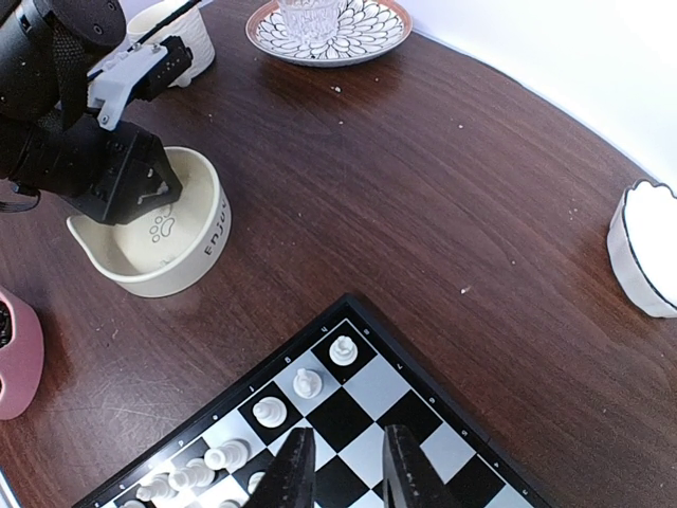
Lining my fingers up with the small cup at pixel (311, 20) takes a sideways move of 0.042 metres left.
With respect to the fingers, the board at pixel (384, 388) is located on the right.
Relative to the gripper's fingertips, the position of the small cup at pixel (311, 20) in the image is higher.
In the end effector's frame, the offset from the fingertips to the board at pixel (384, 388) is 0.024 metres right, 0.081 metres down and 0.102 metres forward.
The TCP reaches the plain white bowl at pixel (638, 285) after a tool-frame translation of 0.246 metres right, 0.032 metres down and 0.139 metres forward.
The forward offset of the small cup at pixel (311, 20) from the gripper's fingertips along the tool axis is 0.390 metres.
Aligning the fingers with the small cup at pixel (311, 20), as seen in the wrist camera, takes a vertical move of 0.193 metres up.
